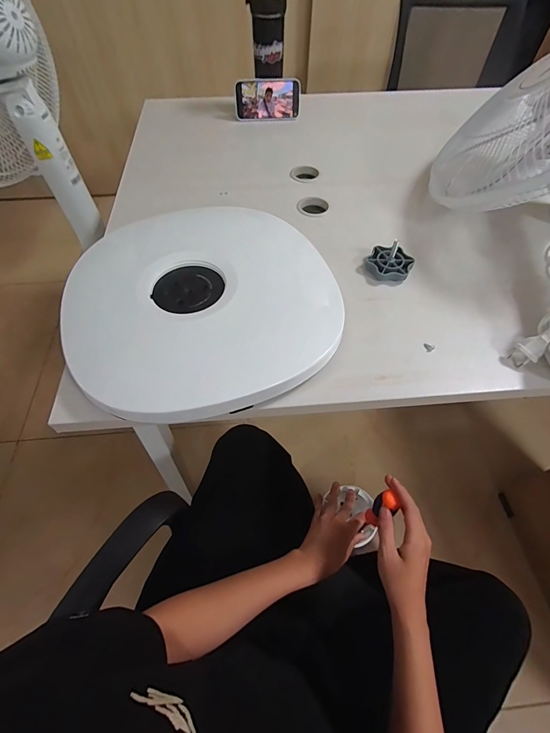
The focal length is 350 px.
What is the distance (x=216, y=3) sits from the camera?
134.1cm

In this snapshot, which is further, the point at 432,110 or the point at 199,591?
the point at 432,110

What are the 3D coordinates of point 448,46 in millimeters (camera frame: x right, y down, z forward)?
(685, -1266, 1369)

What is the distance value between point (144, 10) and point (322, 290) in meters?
1.599

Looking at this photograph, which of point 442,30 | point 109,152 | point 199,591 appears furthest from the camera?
point 109,152

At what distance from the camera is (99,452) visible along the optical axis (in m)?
1.095

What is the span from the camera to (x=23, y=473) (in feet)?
3.633

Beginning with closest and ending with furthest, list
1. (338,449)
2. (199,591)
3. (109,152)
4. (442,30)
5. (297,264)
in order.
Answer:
(199,591)
(297,264)
(338,449)
(442,30)
(109,152)

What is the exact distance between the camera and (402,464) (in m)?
1.136

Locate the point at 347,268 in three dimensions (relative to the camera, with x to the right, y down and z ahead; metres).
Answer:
(0.123, -0.166, 0.589)

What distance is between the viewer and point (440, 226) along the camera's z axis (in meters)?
0.646

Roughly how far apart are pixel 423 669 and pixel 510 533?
0.811 metres

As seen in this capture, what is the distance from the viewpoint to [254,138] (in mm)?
835

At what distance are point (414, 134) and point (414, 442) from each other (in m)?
0.882

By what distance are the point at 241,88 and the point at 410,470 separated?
3.841 ft

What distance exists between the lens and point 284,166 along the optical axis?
2.509 ft

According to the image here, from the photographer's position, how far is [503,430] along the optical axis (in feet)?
3.512

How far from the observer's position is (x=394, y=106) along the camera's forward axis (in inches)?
34.64

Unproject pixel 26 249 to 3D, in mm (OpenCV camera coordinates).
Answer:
(-1213, -571, 1690)

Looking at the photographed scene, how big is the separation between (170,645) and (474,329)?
0.568 meters

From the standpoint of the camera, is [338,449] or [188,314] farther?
[338,449]

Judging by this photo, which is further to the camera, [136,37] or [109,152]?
[109,152]

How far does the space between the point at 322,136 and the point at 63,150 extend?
567mm
